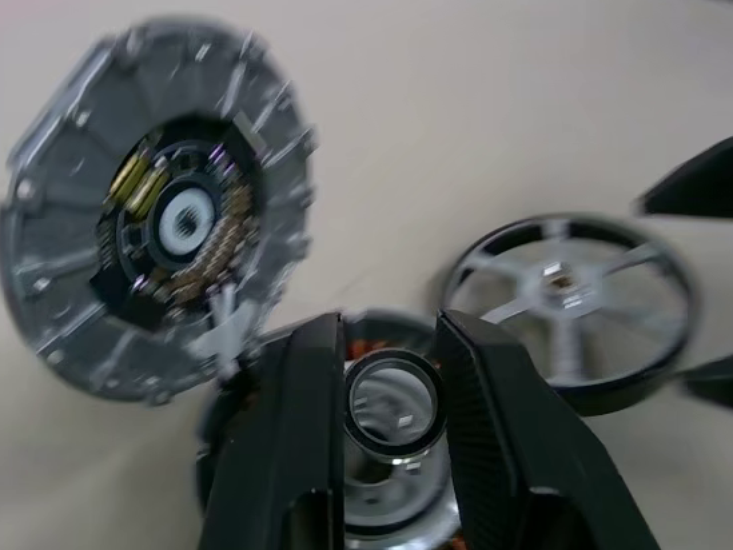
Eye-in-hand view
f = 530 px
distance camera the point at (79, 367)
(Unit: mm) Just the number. 110
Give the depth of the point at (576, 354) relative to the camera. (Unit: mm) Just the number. 169
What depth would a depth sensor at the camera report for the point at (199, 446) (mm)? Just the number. 137
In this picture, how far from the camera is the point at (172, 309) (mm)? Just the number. 135
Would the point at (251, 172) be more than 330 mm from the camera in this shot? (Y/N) N
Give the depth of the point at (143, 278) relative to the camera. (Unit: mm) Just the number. 124
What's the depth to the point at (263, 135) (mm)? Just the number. 141
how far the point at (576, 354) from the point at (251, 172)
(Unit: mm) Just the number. 115
